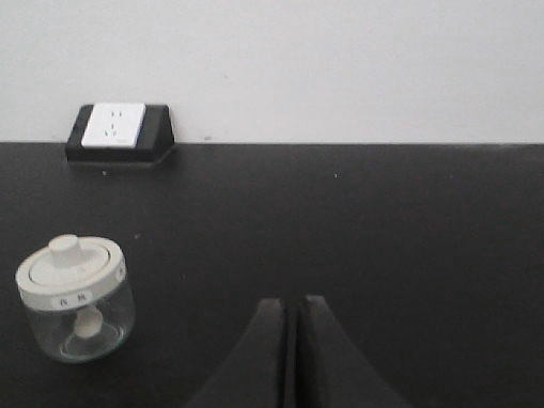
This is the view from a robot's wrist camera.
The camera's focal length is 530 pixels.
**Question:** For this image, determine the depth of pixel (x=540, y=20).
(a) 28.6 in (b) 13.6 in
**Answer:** a

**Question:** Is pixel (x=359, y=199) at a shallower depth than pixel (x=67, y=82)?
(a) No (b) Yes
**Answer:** b

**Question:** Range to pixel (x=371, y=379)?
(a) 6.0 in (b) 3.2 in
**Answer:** b

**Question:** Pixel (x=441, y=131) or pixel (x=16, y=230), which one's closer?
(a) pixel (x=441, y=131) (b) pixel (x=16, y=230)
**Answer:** b

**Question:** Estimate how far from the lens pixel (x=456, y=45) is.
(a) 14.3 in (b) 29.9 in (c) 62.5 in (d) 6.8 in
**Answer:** b

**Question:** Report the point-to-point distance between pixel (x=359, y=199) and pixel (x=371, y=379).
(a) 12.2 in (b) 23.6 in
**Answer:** b

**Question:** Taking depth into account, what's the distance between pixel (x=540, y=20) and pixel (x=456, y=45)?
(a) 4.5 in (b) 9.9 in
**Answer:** a

